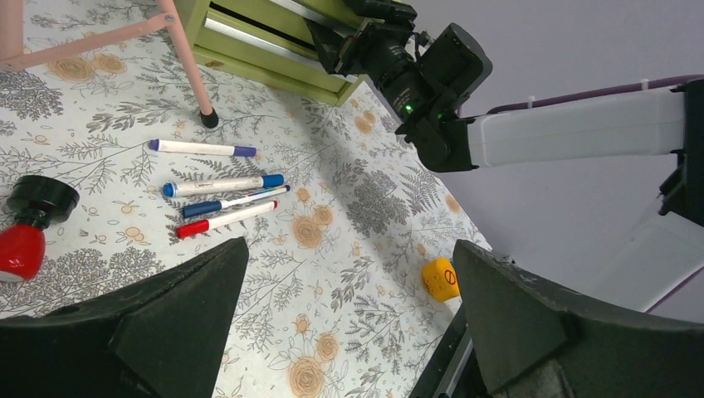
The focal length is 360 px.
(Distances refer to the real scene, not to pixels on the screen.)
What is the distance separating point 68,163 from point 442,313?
0.50m

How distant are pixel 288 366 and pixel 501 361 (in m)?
0.30

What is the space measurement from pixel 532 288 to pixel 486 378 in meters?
0.04

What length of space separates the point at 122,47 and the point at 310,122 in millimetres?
265

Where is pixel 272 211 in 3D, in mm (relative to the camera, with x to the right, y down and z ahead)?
(-100, 10, 443)

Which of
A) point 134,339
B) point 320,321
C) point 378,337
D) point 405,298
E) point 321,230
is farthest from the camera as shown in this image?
point 405,298

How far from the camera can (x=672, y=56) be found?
513mm

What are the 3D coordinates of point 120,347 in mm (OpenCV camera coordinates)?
(-46, 29, 69)

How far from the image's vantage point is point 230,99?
1.617 ft

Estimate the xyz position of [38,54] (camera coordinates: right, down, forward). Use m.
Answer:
(-0.275, -0.130, 0.309)

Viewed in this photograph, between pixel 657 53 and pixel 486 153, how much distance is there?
37.3 centimetres

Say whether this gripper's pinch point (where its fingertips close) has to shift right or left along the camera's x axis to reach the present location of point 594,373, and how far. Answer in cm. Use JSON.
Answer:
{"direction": "right", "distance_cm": 4.5}

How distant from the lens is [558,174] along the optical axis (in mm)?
652

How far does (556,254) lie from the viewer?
27.75 inches

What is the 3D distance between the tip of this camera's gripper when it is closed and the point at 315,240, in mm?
318

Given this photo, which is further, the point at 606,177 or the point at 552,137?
the point at 606,177

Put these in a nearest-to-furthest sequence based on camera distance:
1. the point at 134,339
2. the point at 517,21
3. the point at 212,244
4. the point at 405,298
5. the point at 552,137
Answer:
the point at 134,339
the point at 552,137
the point at 212,244
the point at 405,298
the point at 517,21

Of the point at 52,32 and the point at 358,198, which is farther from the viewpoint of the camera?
the point at 358,198

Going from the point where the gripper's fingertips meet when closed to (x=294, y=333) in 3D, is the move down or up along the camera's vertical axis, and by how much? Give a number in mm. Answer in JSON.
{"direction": "down", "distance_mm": 122}

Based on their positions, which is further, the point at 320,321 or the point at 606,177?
the point at 606,177

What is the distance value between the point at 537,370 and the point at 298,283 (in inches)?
13.94

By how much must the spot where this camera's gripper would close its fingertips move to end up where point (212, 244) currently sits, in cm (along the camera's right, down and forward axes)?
(-14.7, 2.5, 22.6)

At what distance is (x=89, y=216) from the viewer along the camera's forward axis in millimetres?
318

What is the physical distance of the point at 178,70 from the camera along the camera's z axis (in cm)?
46.3

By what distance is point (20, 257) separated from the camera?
25.2 centimetres

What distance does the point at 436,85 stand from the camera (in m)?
0.40

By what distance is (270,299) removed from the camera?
0.38m
